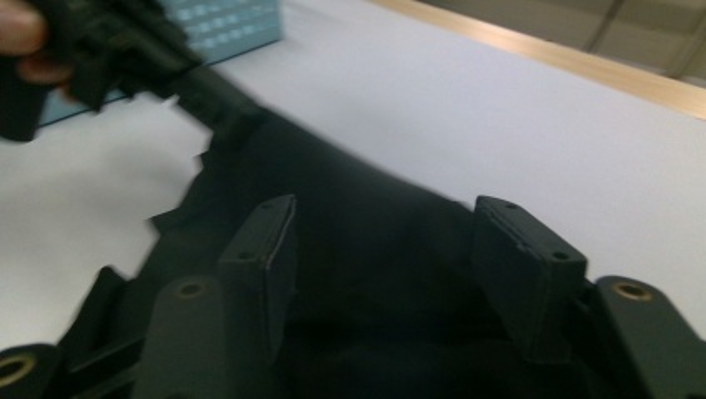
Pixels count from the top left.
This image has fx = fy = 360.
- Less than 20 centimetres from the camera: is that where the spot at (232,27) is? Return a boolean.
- False
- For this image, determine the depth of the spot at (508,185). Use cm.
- 24.6 centimetres.
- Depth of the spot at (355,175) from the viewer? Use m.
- 0.241 metres.
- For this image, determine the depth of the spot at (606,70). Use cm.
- 38.4 centimetres.
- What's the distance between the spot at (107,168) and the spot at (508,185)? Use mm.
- 294 millimetres.
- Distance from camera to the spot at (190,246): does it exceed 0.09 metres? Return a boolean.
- True
